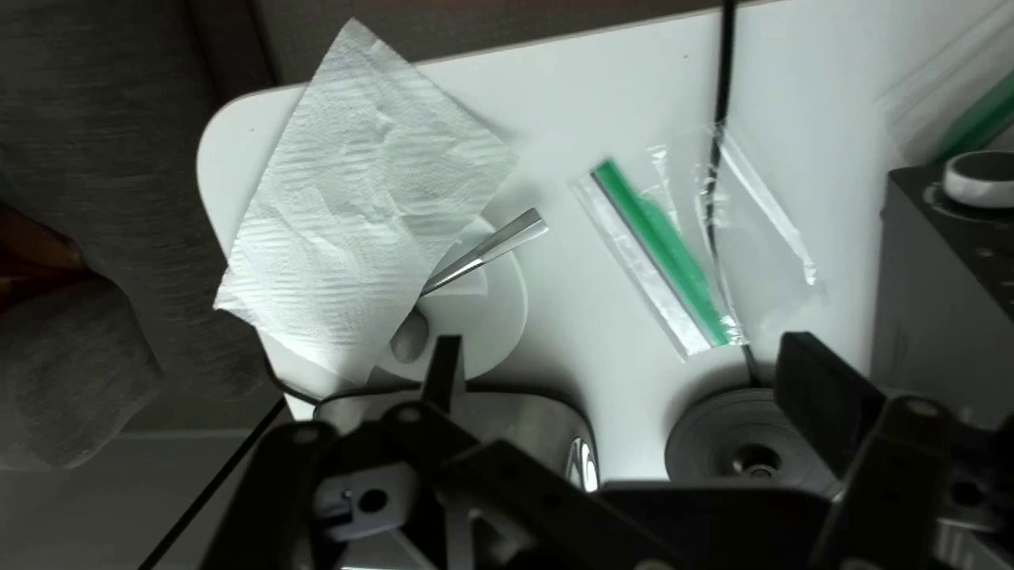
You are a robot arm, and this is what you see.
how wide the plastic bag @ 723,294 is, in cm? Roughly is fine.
That'd be about 11 centimeters.

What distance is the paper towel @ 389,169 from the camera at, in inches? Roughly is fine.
17 inches.

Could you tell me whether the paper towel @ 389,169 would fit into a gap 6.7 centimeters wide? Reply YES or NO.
NO

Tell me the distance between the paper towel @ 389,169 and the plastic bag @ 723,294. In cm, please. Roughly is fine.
Around 26 centimeters, point to point.

